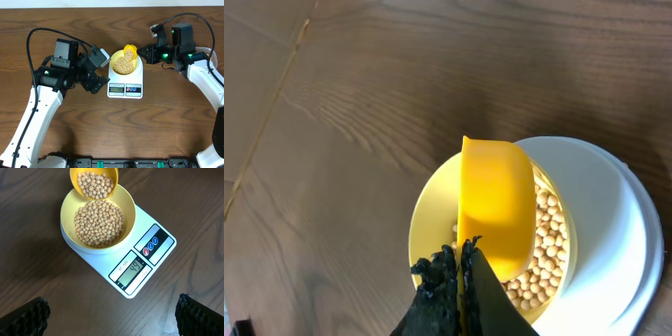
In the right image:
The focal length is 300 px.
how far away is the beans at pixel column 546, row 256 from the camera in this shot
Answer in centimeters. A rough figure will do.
about 19 centimeters
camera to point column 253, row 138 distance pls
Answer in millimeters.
about 787 millimeters
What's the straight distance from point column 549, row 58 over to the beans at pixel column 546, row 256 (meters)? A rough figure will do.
about 0.19 meters
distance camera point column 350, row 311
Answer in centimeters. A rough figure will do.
about 38 centimeters
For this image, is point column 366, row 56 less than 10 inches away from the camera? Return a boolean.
false
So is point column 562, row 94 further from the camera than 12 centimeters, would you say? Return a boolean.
true
